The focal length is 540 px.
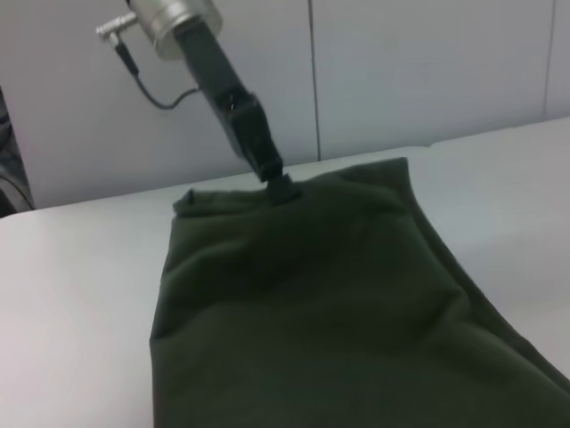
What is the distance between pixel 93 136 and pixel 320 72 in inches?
12.63

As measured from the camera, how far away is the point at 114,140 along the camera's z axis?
28.67 inches

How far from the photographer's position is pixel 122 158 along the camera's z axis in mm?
739

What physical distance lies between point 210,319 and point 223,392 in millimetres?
76

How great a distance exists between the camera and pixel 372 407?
0.315 meters

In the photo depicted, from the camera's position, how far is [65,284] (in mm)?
495

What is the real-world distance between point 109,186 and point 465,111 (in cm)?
54.9

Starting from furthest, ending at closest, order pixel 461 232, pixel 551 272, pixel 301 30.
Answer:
pixel 301 30, pixel 461 232, pixel 551 272

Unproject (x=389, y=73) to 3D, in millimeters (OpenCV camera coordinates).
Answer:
(146, -209, 794)

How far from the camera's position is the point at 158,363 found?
369 mm

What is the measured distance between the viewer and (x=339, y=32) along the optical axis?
752 mm

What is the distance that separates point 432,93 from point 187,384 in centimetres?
62.9

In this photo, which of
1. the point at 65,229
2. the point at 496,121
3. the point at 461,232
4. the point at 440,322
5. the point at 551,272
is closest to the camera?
the point at 440,322

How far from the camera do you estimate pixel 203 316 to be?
1.340 feet

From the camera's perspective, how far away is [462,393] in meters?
0.318

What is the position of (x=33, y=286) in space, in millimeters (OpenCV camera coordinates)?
(-234, 64, 498)

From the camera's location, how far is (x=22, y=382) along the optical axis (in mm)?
369

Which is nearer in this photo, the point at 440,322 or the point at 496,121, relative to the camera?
the point at 440,322

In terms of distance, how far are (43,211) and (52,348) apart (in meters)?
0.322

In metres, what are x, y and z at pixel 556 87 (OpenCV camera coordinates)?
(0.432, -0.209, 0.886)

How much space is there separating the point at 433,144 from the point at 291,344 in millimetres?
533

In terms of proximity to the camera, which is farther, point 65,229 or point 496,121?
point 496,121

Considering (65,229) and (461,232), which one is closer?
(461,232)
